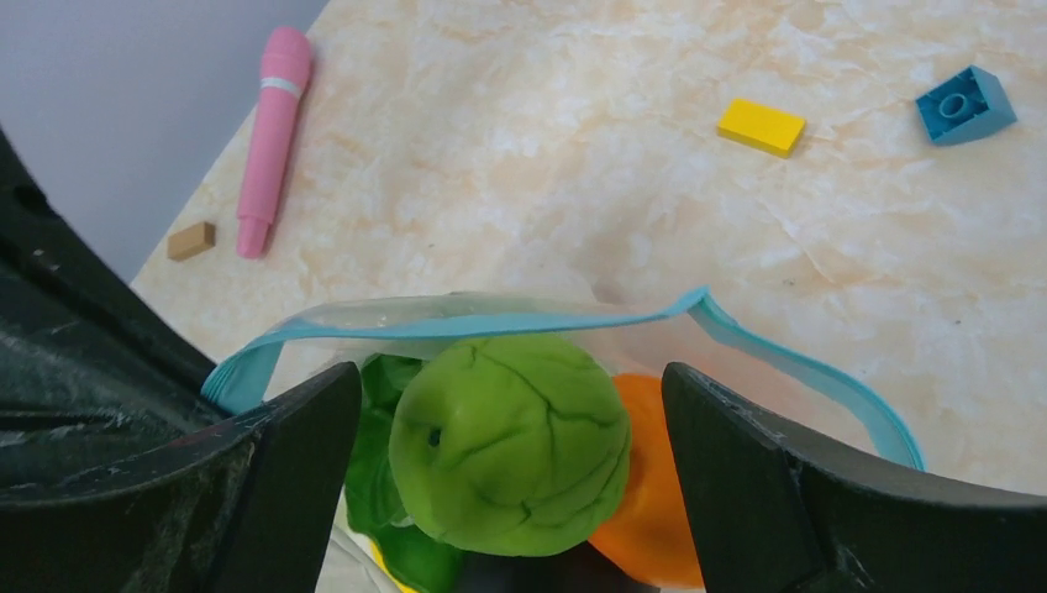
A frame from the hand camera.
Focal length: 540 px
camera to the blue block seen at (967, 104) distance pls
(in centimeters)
30.2 cm
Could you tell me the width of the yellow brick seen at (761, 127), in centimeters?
2.8 cm
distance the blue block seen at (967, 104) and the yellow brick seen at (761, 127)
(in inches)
4.3 in
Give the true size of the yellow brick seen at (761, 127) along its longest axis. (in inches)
2.0 in
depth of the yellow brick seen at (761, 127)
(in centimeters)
35.2 cm
